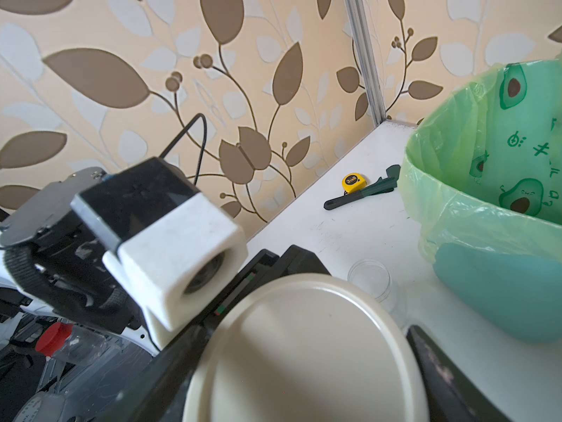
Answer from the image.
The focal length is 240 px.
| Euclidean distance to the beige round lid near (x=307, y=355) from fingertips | 0.9 cm |
